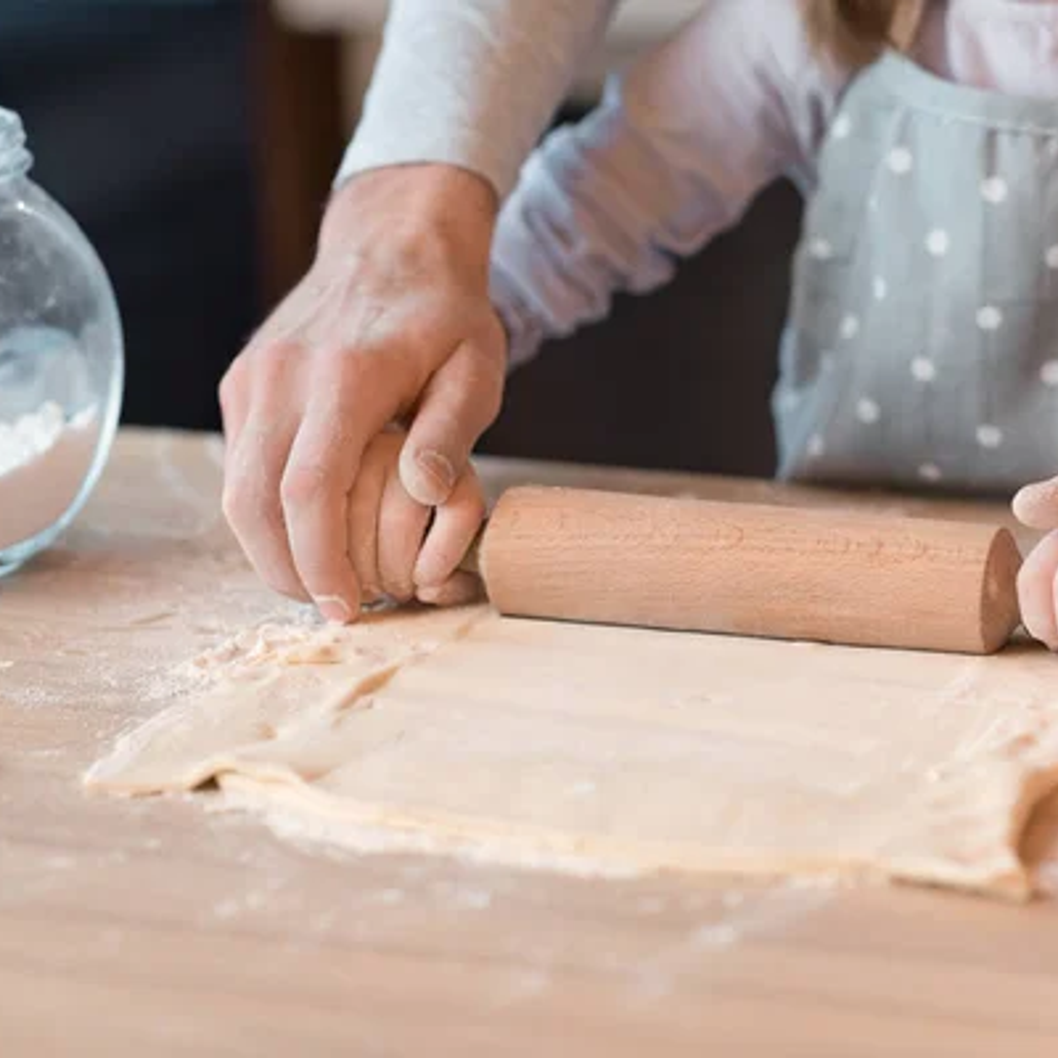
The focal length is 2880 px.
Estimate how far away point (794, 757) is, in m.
0.982
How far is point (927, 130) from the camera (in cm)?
130.3
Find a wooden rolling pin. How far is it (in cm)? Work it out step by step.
Position in the image: (752, 572)
Edge pixels: (482, 546), (1011, 593)
Span in pixels = sqrt((1011 - 482)^2 + (593 - 546)^2) = 531 px
Actual span ≈ 20.0 cm
Depth = focal length * actual span / span in pixels = 2880 * 20.0 / 531 = 108.5 cm
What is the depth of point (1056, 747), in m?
0.986
